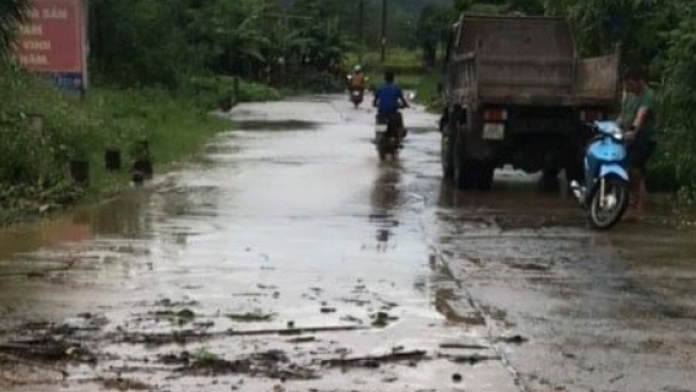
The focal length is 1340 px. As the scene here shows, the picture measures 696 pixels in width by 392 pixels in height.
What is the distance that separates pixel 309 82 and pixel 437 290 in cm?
6677

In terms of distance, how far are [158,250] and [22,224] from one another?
2166mm

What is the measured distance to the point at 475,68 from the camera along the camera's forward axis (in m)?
16.9

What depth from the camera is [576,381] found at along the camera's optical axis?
20.6ft

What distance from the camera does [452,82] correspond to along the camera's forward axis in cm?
1899

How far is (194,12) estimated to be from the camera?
52.3m

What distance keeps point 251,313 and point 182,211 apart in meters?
5.72

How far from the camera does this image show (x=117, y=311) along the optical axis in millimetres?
7796

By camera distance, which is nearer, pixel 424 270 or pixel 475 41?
pixel 424 270

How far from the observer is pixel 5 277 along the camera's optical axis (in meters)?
9.03

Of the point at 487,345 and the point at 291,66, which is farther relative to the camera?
the point at 291,66

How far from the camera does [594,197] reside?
12.7 m

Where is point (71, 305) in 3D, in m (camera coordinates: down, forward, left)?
(0.65, 7.97, 1.64)

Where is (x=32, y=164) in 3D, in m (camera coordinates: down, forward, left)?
(-0.35, 14.54, 3.42)

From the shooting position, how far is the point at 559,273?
9.67 meters

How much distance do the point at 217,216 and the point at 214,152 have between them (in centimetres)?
1074

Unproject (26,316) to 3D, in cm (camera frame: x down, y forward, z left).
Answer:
(68, 759, 182)

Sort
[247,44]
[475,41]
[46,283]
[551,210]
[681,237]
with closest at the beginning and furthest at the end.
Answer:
[46,283] < [681,237] < [551,210] < [475,41] < [247,44]

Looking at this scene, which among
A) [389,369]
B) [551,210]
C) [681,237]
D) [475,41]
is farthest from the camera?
[475,41]

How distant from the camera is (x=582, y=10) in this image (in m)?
19.9

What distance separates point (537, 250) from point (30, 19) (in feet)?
31.0

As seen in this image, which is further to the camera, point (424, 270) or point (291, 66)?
point (291, 66)

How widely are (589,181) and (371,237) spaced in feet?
8.45
